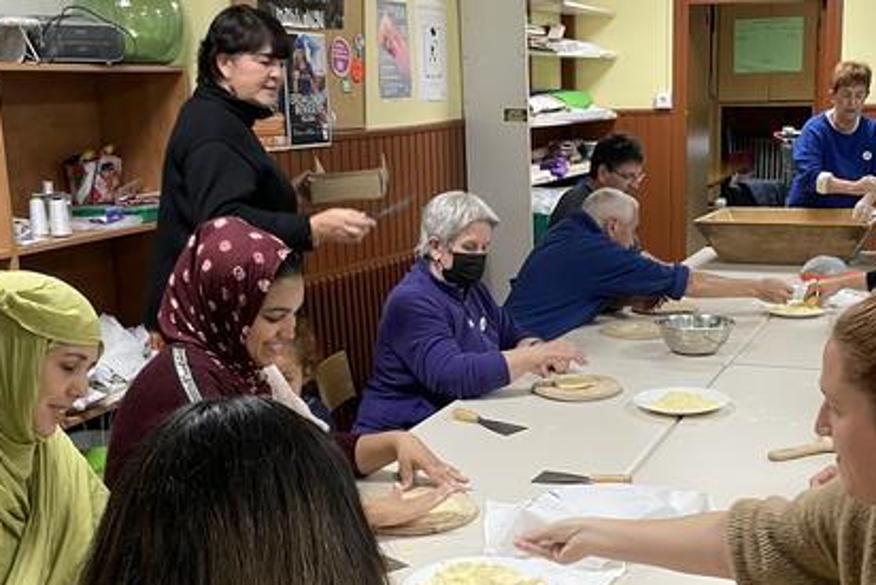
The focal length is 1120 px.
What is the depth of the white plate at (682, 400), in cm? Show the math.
Opposite edges: (634, 402), (730, 402)
Actual size across the view ~ 23.2 cm
Apparent size = 730 - 634 = 96 px
Distance from the camera = focal length * actual size / apparent size = 1120 * 23.2 / 96 = 270.7 cm
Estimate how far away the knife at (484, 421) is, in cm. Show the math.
Opposite edges: (452, 410), (520, 432)
Actual size across the view ~ 16.8 cm
Apparent size = sqrt((520 - 452)**2 + (432 - 410)**2) = 71 px
Distance from the camera = focal length * actual size / apparent size = 1120 * 16.8 / 71 = 265.0 cm
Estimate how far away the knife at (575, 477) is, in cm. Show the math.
Opposite edges: (533, 478), (632, 477)
Actual size across the view ~ 19.3 cm
Apparent size = sqrt((632 - 533)**2 + (478 - 477)**2) = 99 px
Distance from the camera = focal length * actual size / apparent size = 1120 * 19.3 / 99 = 218.3 cm
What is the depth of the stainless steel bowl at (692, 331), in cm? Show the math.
Opposite edges: (659, 324), (732, 328)
Actual size across the view ~ 21.2 cm
Apparent size = sqrt((732 - 659)**2 + (328 - 324)**2) = 73 px
Distance from the camera = focal length * actual size / apparent size = 1120 * 21.2 / 73 = 325.3 cm
